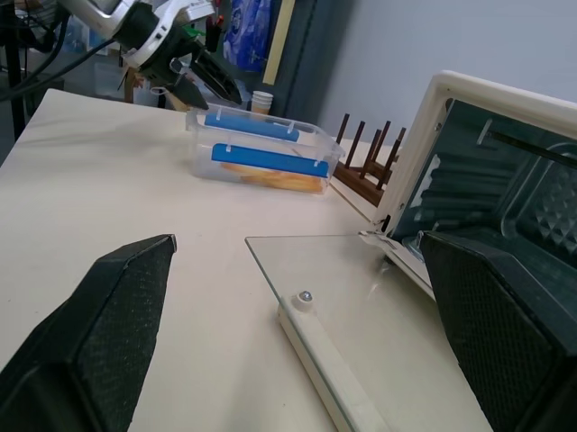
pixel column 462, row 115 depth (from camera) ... 30.6 centimetres
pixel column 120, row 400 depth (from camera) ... 6.6 centimetres
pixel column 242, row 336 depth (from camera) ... 23.6 centimetres
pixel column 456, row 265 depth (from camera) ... 8.3 centimetres
